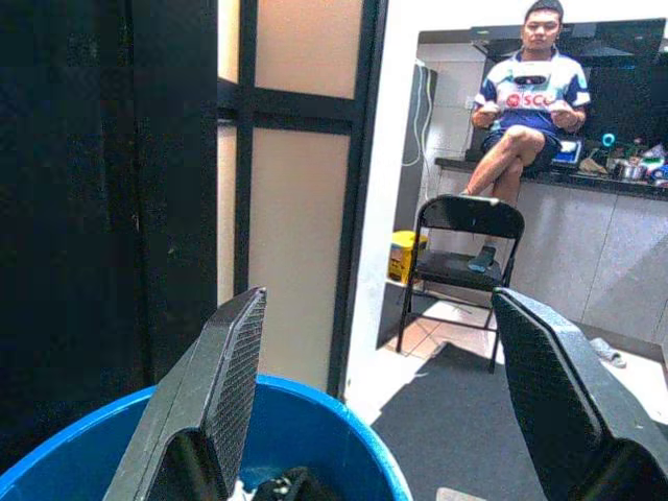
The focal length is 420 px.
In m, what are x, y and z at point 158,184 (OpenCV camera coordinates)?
(-0.160, -0.053, 0.372)

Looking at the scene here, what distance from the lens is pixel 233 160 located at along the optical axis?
2.900ft

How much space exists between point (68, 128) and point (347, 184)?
30.07 inches

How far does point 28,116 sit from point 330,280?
2.771 ft

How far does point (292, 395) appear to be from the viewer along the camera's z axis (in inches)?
14.94

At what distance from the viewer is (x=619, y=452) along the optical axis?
0.215 feet

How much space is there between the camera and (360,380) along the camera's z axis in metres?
1.30

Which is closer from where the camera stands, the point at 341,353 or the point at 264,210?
the point at 264,210

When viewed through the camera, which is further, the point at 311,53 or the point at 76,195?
the point at 311,53

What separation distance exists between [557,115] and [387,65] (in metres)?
0.97

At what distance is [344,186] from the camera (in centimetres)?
103.3

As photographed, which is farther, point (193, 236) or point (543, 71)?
point (543, 71)

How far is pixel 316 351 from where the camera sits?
112.9 cm

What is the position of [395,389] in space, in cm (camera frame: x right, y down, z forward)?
(19.3, 48.9, 139.8)

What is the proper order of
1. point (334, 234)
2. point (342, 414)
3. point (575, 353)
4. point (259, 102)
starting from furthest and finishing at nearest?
point (334, 234) > point (259, 102) > point (342, 414) > point (575, 353)

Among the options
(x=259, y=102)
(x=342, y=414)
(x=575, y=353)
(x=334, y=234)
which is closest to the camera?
(x=575, y=353)

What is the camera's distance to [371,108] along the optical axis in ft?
3.29

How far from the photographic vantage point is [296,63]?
0.89 metres

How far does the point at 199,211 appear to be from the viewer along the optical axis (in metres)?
0.41

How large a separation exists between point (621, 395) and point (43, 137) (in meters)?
0.35

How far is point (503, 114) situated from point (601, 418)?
1.90 m

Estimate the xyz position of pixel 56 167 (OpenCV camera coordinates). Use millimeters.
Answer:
(-206, -56, 305)

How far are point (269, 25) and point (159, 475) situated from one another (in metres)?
0.92
